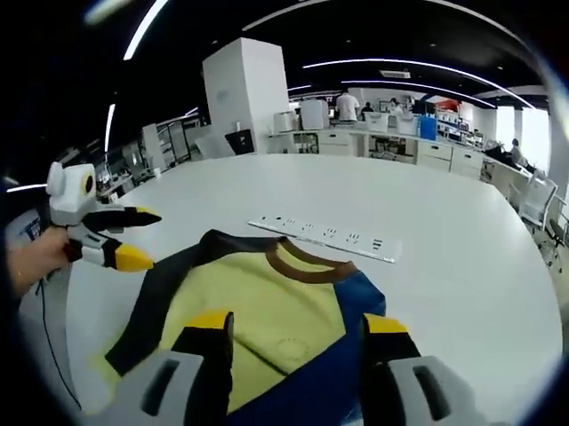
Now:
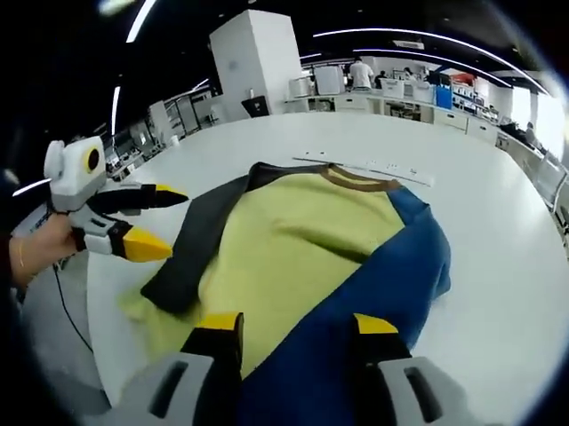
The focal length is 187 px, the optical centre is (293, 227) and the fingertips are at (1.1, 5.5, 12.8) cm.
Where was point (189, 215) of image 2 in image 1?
[144, 286]
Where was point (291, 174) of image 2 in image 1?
[236, 252]
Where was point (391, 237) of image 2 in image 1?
[328, 347]
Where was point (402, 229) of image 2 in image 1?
[342, 337]
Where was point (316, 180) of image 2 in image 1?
[259, 263]
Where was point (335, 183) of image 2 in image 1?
[278, 269]
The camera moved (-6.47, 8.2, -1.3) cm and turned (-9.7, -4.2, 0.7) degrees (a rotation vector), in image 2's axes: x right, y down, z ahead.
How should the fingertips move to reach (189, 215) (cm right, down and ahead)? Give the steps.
Same point in image 1: (144, 286)
Lens distortion: too large to triangulate
Depth by eye ≈ 29.1 cm
Right of the camera ≈ -18.1 cm
Down from the camera ≈ -2.2 cm
Offset = (right, down, depth) - fingertips = (-18.1, -2.2, 29.1) - (1.1, 5.5, 12.8) = (-19.2, -7.7, 16.3) cm
Would the fingertips close on that exact spot? no
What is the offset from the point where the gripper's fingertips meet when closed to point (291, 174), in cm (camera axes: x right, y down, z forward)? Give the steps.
Same point in image 1: (236, 252)
Lens distortion: small
With the camera's turn undone = (236, 252) rotated by (9.7, 4.2, -0.7) degrees = (251, 221)
Parallax in y = 221 - 174 = 47 px
Pixels from centre = 221 - 227 = -6 px
Depth = (focal length * move down - pixels from centre * move ahead) / parallax = (187 * 8.2 - (-6) * (-1.3)) / 47 = (1533.4 - 7.8) / 47 = 1525.6 / 47 = 32.5 cm
Right of the camera ≈ -0.4 cm
Down from the camera ≈ -9.6 cm
Offset = (right, down, depth) - fingertips = (-0.4, -9.6, 32.5) - (1.1, 5.5, 12.8) = (-1.5, -15.1, 19.7) cm
Would the fingertips close on that exact spot? no
